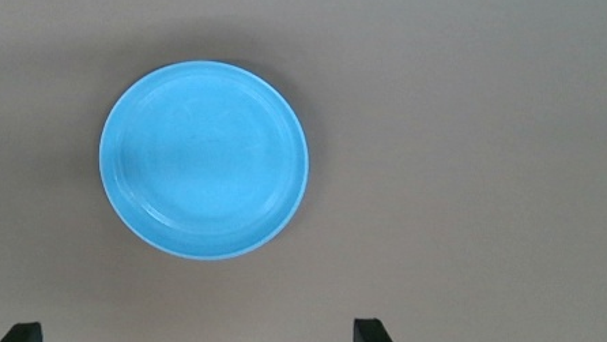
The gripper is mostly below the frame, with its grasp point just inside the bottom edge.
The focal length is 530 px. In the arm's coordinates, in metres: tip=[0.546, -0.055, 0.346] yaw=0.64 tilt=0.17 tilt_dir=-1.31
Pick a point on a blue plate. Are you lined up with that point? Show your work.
Blue plate: pixel (204, 158)
Where the gripper would land: (240, 101)
Gap right in the image: about -0.036 m
Gap up in the image: about -0.057 m
Image right, in the arm's axes = (cos(yaw), sin(yaw)) = (cos(0.64), sin(0.64)) = (0.802, 0.597)
Image up, in the arm's axes = (-sin(yaw), cos(yaw)) = (-0.597, 0.802)
Move = gap right * image right + gap up * image up = -0.036 * (0.802, 0.597) + (-0.057) * (-0.597, 0.802) = (0.005, -0.067) m
New position = tip + move = (0.546, -0.055) + (0.005, -0.067) = (0.551, -0.122) m
Length of the move = sqrt(0.005^2 + (-0.067)^2) = 0.067 m
Lined up (within 0.02 m)? 0.067 >= 0.02, so no
